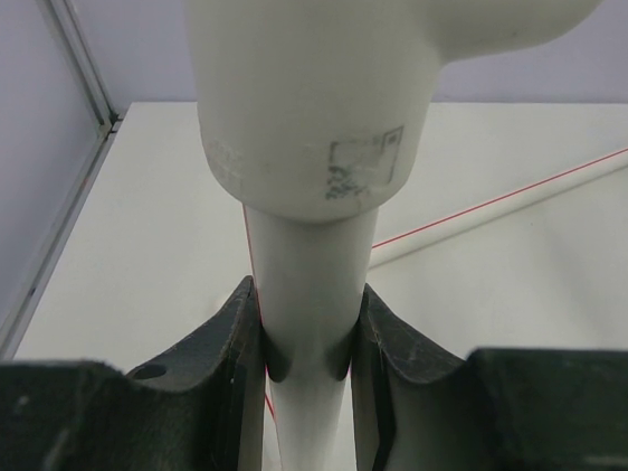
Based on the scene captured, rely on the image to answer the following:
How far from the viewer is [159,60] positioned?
2.068 feet

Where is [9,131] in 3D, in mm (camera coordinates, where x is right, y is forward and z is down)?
(-346, 498, -118)

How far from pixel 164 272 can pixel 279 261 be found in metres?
0.428

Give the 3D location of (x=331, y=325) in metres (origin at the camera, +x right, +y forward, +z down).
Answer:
(0.004, 0.094, 0.019)

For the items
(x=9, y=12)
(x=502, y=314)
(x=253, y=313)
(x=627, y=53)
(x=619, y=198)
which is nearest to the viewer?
(x=253, y=313)

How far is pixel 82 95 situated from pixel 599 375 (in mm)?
737

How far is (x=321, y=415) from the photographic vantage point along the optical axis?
0.136 meters

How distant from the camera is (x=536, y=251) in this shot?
0.488 meters

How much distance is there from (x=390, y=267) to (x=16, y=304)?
0.427 meters

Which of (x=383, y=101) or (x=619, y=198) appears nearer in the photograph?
(x=383, y=101)

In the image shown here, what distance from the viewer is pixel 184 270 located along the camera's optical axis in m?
0.478

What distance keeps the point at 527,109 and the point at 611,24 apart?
143 mm

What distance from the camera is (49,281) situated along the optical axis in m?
0.471

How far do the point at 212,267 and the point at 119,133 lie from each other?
0.955 feet

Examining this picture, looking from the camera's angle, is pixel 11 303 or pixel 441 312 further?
pixel 11 303

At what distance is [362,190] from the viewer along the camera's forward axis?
0.210ft

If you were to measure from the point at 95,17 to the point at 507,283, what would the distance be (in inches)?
24.27

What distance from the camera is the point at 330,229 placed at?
0.236ft

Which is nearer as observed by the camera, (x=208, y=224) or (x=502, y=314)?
(x=502, y=314)

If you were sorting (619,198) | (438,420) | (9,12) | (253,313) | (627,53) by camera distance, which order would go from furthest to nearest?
(627,53) > (619,198) > (9,12) > (253,313) > (438,420)

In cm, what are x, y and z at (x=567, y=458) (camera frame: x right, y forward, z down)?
(1.8, 3.0, 1.6)

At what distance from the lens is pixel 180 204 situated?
54.0 centimetres

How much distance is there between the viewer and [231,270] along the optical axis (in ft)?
1.563
